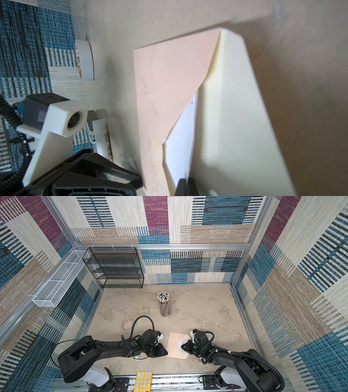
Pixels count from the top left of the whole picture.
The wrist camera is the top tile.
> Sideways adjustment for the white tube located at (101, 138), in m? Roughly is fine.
0.17 m to the left
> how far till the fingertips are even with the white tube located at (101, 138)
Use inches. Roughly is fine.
About 7 in
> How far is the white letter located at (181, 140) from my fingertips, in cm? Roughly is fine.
About 3 cm
